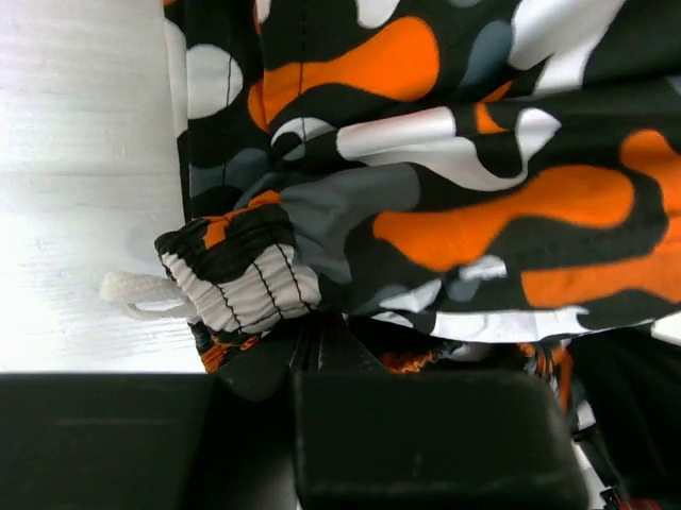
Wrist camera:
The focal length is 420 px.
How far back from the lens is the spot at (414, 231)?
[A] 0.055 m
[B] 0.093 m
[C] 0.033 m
B
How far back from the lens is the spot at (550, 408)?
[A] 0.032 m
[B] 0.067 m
A
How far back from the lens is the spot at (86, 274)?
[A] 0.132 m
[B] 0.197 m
A
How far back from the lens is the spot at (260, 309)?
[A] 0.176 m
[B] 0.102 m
B
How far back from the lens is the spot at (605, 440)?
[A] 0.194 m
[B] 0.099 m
A
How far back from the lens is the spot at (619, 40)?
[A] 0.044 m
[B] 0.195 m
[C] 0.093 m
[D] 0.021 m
C
